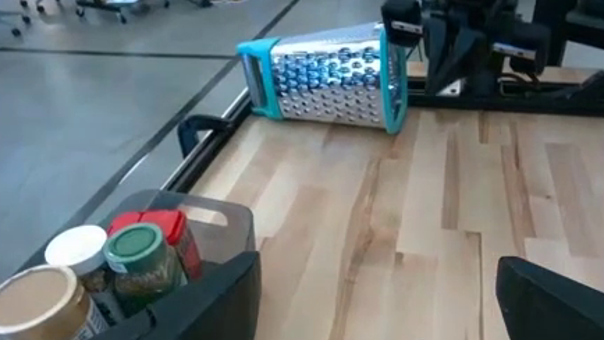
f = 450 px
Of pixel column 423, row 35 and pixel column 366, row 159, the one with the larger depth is pixel column 366, row 159.
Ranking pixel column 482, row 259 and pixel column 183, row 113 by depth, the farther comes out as pixel column 183, row 113.
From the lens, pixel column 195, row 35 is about 368.5 centimeters away.
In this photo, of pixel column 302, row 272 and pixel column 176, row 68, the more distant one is pixel column 176, row 68.
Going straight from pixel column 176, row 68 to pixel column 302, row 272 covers 295.6 centimeters.
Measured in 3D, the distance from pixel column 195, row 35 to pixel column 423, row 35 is 344.0 centimeters.
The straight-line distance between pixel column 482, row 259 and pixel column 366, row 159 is 21.9 centimeters.
